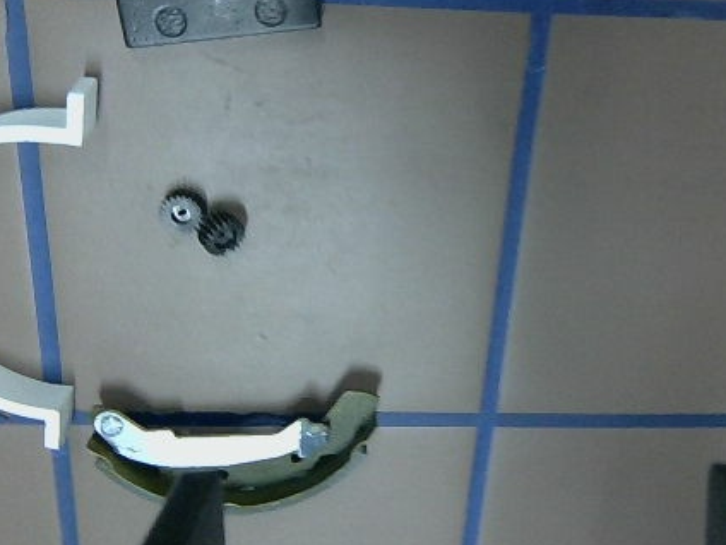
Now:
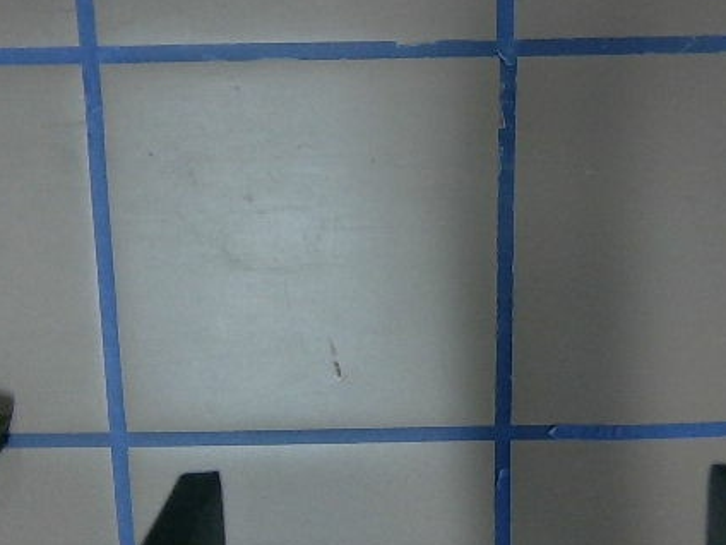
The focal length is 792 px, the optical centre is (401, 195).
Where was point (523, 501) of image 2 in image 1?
hidden
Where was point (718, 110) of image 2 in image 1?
out of view
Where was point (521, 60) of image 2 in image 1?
out of view
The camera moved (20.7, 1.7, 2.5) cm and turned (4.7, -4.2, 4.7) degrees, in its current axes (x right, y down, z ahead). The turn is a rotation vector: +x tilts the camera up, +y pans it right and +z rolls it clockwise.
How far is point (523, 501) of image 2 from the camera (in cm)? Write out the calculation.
Match in image 1: hidden, so can't triangulate
Estimated depth: about 51.0 cm
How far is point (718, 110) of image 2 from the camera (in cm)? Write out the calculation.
Match in image 1: out of view, so can't triangulate
Estimated depth: about 46.2 cm
